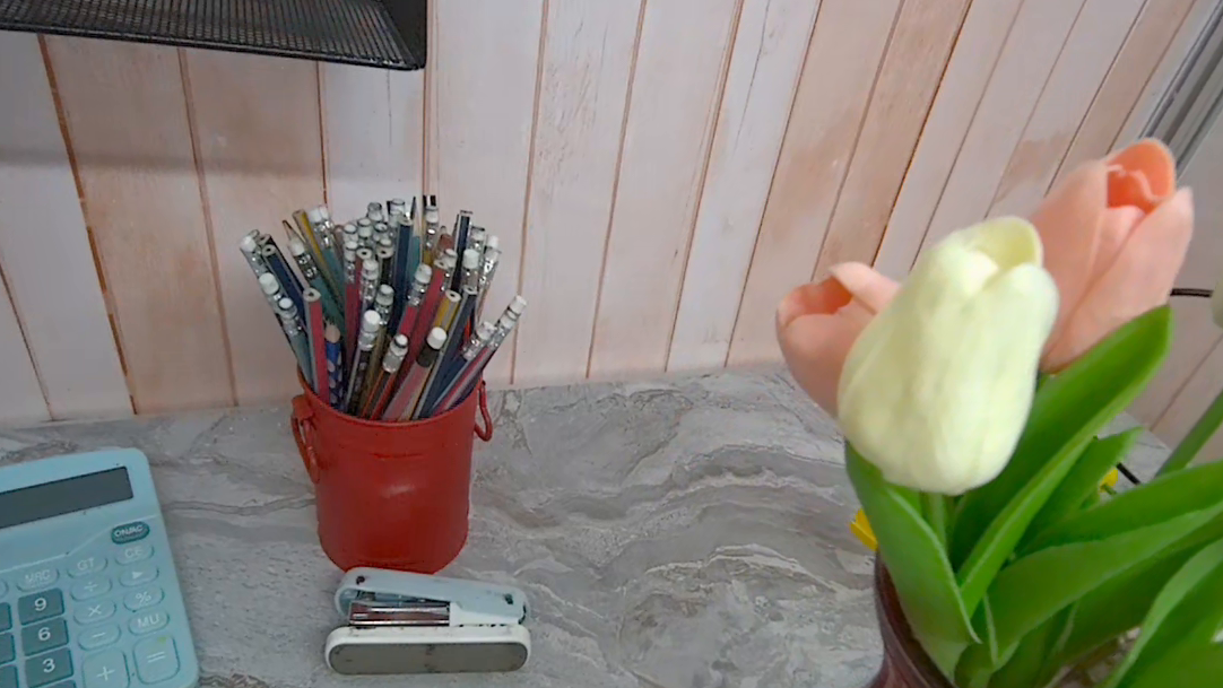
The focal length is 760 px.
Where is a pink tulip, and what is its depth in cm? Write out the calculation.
Pixel: (1113, 219)
Opposite edges: (1058, 185), (1141, 313)
Span in pixels = √((1141 − 1058)² + (313 − 185)²) = 153 px
True span ≈ 2.8 cm
Depth = focal length × true span / span in pixels = 760 × 2.8 / 153 = 13.9 cm
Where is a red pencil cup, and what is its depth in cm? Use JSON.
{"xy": [390, 473], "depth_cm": 39.2}
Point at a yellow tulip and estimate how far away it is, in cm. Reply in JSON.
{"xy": [947, 355], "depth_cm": 12.6}
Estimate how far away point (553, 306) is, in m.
0.595
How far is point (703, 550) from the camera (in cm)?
50.2
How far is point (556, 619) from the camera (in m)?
0.444
